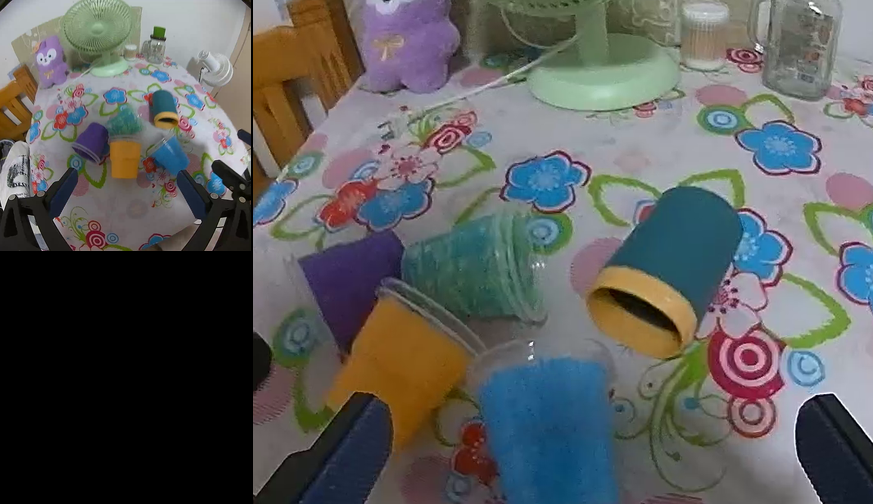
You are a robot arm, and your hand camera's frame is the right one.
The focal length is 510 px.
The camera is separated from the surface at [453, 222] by 412 mm.
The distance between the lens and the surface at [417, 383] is 257 mm.
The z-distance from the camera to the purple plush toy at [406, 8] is 528 mm.
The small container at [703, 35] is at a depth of 525 mm.
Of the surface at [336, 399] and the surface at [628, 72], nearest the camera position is the surface at [336, 399].
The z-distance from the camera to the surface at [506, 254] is 290 mm.
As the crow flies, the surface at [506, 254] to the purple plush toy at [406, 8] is 405 mm.
